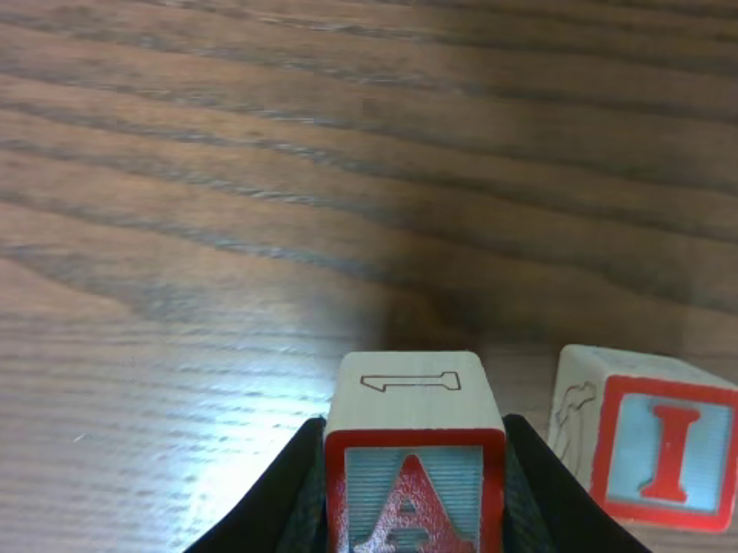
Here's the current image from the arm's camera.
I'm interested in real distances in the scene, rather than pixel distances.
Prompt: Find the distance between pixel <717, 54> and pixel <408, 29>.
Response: approx. 0.079 m

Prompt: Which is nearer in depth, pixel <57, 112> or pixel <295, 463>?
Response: pixel <295, 463>

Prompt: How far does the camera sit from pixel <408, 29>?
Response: approx. 0.127 m

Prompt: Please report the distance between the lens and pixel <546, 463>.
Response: approx. 0.071 m

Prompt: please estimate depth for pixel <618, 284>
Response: approx. 0.124 m

